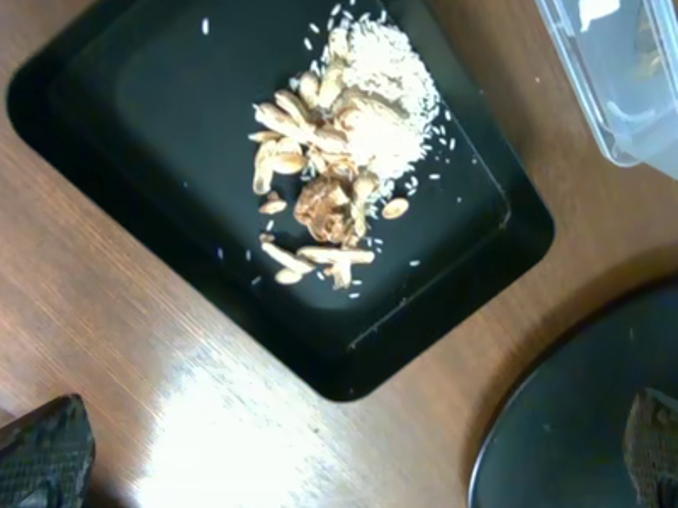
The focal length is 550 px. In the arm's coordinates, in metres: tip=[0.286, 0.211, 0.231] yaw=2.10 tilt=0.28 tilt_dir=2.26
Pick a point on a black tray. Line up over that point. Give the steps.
Black tray: at (133, 95)
Going straight down, the gripper lands at: (248, 123)
Error right in the picture ≈ -0.057 m
Error up in the picture ≈ 0.018 m
Picture right, in the arm's axes = (cos(yaw), sin(yaw)) = (cos(2.10), sin(2.10)) = (-0.505, 0.863)
Picture up, in the arm's axes = (-sin(yaw), cos(yaw)) = (-0.863, -0.505)
Move = error right × picture right + error up × picture up = -0.057 × (-0.505, 0.863) + 0.018 × (-0.863, -0.505) = (0.013, -0.058) m
Goal = tip + move = (0.286, 0.211) + (0.013, -0.058) = (0.299, 0.153) m
Distance to move = √(0.013² + (-0.058)²) = 0.059 m
Lined up to begin with (within 0.02 m)? 0.059 ≥ 0.02, so no
